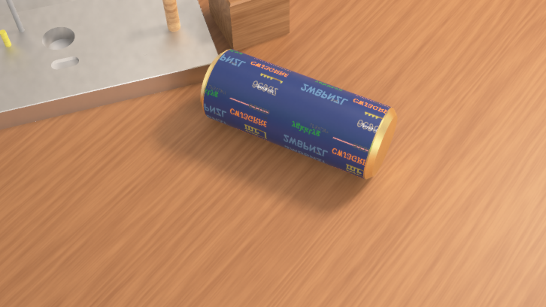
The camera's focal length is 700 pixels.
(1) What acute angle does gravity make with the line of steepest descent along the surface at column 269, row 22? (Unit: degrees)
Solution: 0 deg
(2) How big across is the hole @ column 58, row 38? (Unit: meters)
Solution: 0.025 m
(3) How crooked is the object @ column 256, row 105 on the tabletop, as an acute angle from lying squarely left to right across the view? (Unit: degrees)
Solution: 27 deg
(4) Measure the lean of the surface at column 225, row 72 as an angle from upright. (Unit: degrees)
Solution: 72 deg
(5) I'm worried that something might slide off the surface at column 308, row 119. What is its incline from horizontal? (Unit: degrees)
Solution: 40 deg
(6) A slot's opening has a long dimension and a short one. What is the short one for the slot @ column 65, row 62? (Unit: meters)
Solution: 0.010 m
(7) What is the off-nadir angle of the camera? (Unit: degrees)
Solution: 37 deg
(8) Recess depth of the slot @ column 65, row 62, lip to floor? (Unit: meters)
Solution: 0.003 m
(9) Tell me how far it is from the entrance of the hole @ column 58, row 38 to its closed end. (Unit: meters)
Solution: 0.013 m
